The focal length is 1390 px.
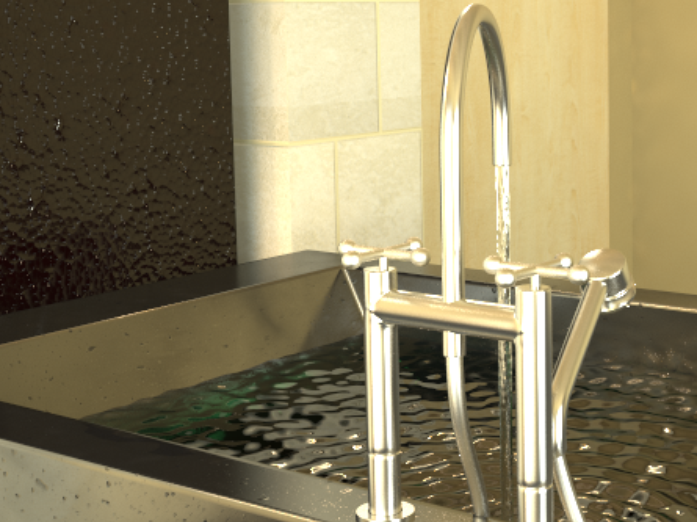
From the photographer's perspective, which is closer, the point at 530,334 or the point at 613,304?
the point at 530,334

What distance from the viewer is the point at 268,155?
10.1ft

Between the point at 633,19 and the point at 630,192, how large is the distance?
1.99 ft

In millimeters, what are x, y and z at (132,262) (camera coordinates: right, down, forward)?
(-412, 1, 2756)

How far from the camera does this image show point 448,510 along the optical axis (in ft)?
4.21

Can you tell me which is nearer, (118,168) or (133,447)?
(133,447)

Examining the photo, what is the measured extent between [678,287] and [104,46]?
270cm

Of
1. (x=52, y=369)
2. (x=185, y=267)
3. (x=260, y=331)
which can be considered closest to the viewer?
(x=52, y=369)

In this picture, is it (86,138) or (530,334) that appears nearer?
(530,334)

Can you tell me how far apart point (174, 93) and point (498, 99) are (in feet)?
4.93

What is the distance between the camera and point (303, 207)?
3.07m

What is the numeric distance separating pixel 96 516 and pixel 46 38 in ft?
4.24

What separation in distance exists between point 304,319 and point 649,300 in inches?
24.0

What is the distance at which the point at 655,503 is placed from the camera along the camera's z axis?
1.59 metres

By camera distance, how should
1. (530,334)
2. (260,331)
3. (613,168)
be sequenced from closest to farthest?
(530,334)
(260,331)
(613,168)

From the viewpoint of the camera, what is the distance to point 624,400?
6.56 feet

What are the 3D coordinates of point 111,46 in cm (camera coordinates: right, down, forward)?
(-44, -40, 266)

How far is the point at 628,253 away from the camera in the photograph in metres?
4.85

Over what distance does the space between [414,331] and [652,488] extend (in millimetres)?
843

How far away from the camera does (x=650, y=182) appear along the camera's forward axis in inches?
188

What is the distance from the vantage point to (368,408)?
125 centimetres

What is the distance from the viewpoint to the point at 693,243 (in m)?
4.70

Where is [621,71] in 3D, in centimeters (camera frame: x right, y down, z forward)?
(94, -65, 470)
